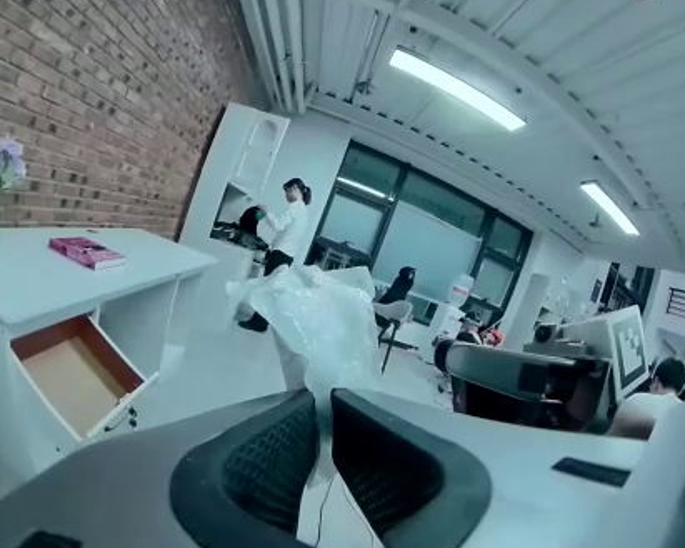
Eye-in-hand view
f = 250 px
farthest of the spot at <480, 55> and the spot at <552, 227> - the spot at <552, 227>
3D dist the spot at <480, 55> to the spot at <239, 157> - 215 cm
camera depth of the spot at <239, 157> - 192 cm
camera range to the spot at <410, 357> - 346 cm
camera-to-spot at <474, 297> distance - 423 cm
